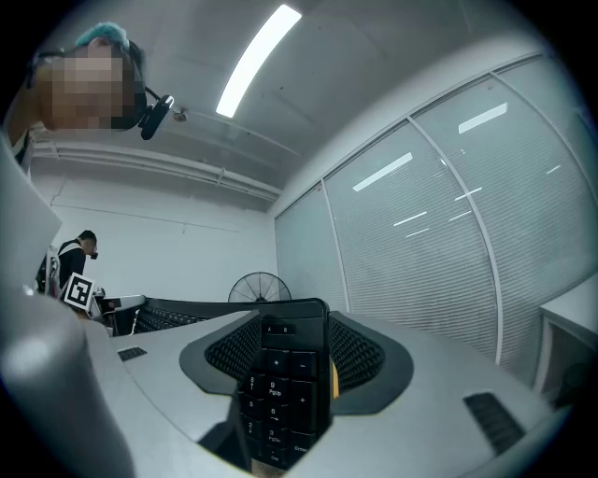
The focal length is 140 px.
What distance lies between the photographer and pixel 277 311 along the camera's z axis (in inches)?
4.30

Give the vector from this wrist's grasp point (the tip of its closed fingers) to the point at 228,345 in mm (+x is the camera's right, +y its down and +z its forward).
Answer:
(-32, 7, -44)

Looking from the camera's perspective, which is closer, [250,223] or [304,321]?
[304,321]

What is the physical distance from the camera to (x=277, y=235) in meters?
1.341

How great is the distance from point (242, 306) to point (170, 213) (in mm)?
1553

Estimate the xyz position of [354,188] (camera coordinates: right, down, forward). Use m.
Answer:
(0.291, -0.268, 0.694)

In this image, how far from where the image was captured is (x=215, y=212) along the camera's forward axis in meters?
1.322

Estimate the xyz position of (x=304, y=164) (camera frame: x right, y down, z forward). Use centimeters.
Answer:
(3.7, -57.7, 102.4)

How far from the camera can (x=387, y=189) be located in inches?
21.89

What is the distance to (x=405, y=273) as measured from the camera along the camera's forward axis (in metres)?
0.496

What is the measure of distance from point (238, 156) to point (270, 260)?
1298 millimetres

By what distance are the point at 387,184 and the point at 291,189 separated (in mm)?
769

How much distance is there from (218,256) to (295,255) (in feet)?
2.484

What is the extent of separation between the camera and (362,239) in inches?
26.22

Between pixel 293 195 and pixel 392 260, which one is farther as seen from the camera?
pixel 293 195

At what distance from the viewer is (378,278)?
23.22 inches

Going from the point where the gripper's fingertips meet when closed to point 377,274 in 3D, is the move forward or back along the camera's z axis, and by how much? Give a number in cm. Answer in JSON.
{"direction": "forward", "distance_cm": 49.1}

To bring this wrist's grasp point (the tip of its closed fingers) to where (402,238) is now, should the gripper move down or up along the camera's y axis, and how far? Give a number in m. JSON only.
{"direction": "up", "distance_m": 0.055}

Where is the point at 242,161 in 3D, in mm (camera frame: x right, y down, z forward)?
(-698, -948, 1546)

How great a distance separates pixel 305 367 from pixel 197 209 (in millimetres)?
1583

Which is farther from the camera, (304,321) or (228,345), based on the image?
(304,321)

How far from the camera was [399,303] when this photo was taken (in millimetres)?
502

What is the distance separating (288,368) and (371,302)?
0.660 meters

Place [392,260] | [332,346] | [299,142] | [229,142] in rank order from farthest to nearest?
[229,142] → [299,142] → [392,260] → [332,346]

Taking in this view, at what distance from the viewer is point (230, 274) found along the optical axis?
4.106ft

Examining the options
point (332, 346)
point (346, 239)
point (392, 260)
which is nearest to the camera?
point (332, 346)

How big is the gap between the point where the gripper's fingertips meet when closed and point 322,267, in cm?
79.5
